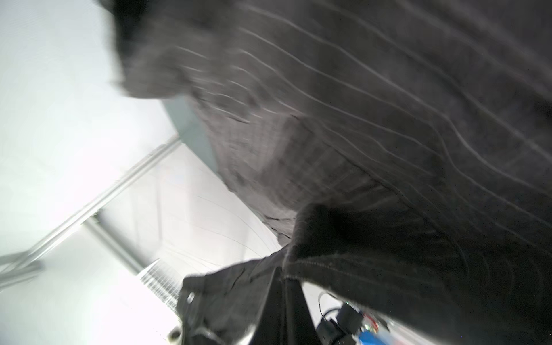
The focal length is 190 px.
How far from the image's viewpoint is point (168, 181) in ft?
2.458

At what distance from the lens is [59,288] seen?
0.590 m

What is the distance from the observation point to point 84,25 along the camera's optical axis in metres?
0.316

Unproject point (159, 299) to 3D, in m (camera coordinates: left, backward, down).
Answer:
(0.407, -0.659, 0.419)

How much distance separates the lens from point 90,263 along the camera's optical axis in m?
0.625

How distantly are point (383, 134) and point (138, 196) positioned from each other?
0.834 m

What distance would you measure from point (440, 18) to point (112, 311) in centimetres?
93.6

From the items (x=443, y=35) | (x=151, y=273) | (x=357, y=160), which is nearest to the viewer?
(x=443, y=35)

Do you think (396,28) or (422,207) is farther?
(422,207)

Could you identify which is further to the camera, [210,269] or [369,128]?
[210,269]

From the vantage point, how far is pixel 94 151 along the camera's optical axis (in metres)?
0.536

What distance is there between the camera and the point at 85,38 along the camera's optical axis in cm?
33.1

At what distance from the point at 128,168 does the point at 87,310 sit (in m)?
0.428

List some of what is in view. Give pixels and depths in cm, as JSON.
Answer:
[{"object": "aluminium frame bar", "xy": [118, 189], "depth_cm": 66.8}, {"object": "blurred charcoal pinstriped shirt", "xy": [388, 119], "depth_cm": 9.8}, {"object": "pale wall", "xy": [54, 90], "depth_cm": 35.4}]

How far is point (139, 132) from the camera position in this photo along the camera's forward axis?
0.614 metres

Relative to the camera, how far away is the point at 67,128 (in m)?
0.432

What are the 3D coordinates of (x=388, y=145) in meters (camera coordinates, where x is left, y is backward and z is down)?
(-0.062, -0.110, -0.012)

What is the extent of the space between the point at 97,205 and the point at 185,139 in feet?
1.135
